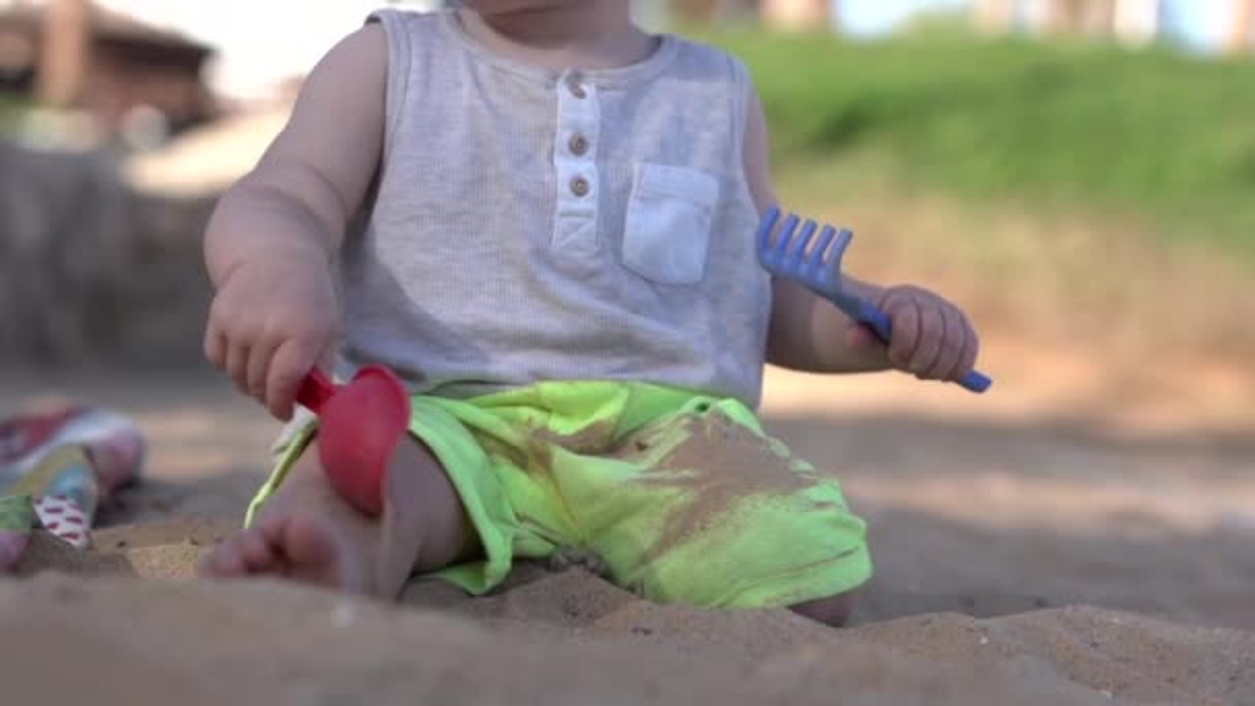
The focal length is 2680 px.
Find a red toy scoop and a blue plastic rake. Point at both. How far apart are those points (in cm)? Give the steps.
Red toy scoop: pixel (358, 430), depth ≈ 142.2 cm
Blue plastic rake: pixel (826, 273), depth ≈ 158.3 cm
Difference across the image ≈ 27.6 cm
Depth difference = 158.3 - 142.2 = 16.1 cm
Straight-line distance = √(difference across the image² + depth difference²) = √(27.6² + 16.1²) = 32.0 cm
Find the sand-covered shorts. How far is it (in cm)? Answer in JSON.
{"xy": [634, 494], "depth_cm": 157.3}
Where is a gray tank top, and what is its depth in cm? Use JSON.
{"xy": [558, 221], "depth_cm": 164.2}
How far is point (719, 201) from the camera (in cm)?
171.5
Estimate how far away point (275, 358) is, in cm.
140.3
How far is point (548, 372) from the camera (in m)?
1.626
